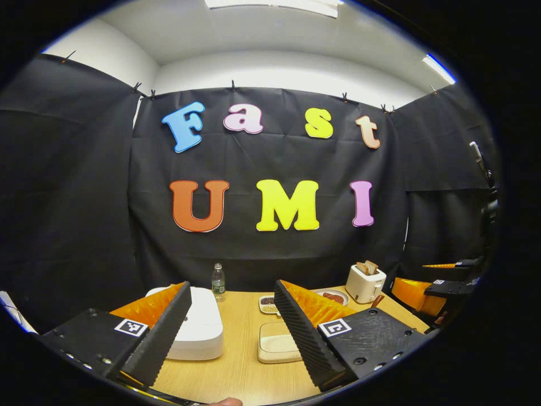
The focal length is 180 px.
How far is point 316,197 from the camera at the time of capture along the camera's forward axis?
915 millimetres

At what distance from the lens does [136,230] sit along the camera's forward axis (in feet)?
2.49

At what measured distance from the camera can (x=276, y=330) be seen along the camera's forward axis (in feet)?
1.55

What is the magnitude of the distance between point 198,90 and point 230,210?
88.3 cm

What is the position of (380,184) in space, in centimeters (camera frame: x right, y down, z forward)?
(65.5, -12.5, 92.0)

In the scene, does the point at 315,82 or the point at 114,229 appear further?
the point at 315,82

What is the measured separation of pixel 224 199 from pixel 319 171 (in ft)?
1.71

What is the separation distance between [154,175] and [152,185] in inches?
2.68

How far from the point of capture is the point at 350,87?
96.3cm

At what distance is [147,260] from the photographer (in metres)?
0.75

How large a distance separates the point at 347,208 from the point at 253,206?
507 millimetres

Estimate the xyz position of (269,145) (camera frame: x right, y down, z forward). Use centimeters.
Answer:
(0.4, -34.2, 90.0)

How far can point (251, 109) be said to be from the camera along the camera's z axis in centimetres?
89.6

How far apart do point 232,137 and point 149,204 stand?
60.5 cm

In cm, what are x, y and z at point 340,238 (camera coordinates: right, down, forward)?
(38.5, 21.0, 90.8)

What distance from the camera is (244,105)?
0.89m

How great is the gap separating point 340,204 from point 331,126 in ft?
1.66

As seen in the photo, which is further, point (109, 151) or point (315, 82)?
point (315, 82)

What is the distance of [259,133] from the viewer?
900 mm

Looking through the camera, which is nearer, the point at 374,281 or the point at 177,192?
the point at 374,281

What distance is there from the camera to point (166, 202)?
0.81 meters
